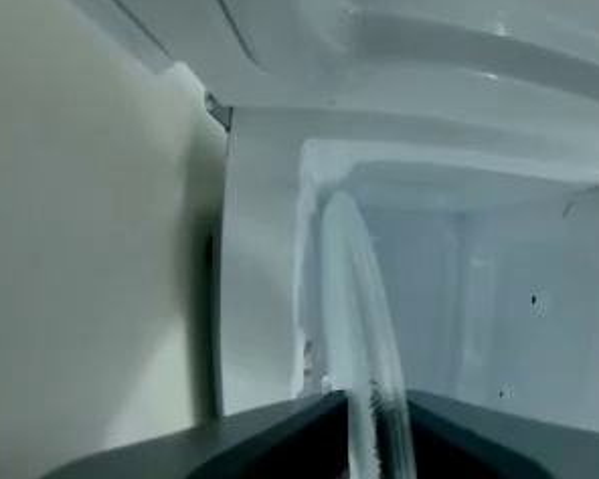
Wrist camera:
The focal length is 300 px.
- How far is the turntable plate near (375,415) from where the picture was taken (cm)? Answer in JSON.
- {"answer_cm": 9.0}
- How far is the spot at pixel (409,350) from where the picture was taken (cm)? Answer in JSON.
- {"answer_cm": 35.0}
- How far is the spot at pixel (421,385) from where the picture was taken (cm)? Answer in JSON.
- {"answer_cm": 34.8}
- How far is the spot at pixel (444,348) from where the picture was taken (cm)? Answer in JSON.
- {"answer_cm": 33.9}
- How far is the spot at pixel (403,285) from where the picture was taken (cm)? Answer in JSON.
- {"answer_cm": 34.9}
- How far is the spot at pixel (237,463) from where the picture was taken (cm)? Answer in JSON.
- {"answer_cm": 5.8}
